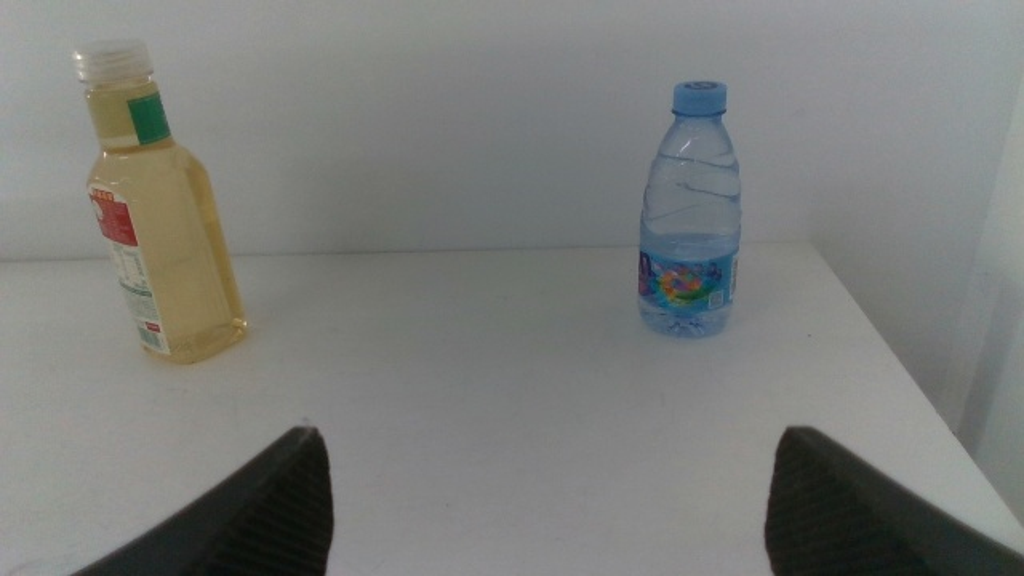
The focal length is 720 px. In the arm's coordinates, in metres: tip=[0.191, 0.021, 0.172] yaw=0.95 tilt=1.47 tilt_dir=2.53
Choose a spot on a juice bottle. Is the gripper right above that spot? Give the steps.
Juice bottle: pixel (152, 199)
Spot straight below the gripper: below the image
Error right in the image ≈ -0.229 m
Error up in the image ≈ 0.329 m
Image right, in the arm's axes = (cos(yaw), sin(yaw)) = (cos(0.95), sin(0.95)) = (0.582, 0.813)
Image up, in the arm's axes = (-sin(yaw), cos(yaw)) = (-0.813, 0.582)
Move = error right × image right + error up × image up = -0.229 × (0.582, 0.813) + 0.329 × (-0.813, 0.582) = (-0.401, 0.005) m
New position = tip + move = (0.191, 0.021) + (-0.401, 0.005) = (-0.210, 0.026) m
Distance to move = √((-0.401)² + 0.005²) = 0.401 m
Lined up (within 0.02 m)? 0.401 ≥ 0.02, so no
